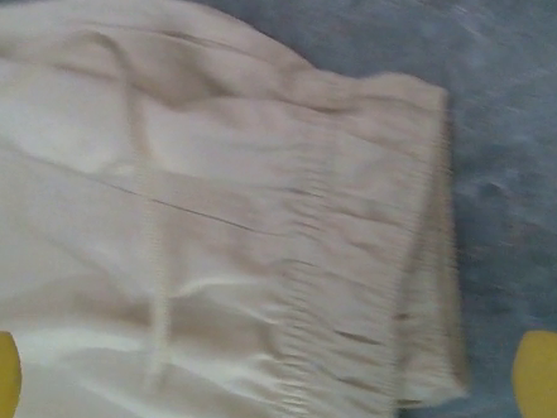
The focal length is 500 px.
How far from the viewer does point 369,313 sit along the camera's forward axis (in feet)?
0.577

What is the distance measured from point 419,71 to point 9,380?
0.615 ft

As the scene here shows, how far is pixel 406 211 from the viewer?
0.168 m

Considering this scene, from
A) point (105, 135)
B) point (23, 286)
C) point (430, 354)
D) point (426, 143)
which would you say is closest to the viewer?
point (426, 143)

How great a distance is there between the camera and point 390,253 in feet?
0.559

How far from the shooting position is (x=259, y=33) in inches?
8.83

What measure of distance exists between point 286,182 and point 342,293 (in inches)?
1.81

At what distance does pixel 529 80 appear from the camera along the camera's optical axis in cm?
19.6

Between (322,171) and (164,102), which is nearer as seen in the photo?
(322,171)

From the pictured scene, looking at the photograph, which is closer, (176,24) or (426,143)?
(426,143)

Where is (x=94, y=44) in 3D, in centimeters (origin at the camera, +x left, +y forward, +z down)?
(9.0, 23.3, -8.0)

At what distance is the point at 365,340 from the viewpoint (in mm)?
179

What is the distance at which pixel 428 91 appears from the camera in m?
0.184

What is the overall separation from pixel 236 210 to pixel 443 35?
4.53 inches

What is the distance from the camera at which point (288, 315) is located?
19.3 centimetres

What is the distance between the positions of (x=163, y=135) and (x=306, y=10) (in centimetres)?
9.3

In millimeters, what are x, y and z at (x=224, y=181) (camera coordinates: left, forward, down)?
(22, 201, -12)

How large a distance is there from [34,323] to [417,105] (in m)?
0.222

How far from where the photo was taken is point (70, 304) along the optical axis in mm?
253

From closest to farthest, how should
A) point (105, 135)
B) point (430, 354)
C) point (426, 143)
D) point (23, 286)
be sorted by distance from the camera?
point (426, 143) → point (430, 354) → point (105, 135) → point (23, 286)

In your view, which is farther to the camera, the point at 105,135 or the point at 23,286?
the point at 23,286

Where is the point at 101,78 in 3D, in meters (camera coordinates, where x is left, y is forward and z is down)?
(0.083, 0.224, -0.061)

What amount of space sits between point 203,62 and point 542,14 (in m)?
0.143
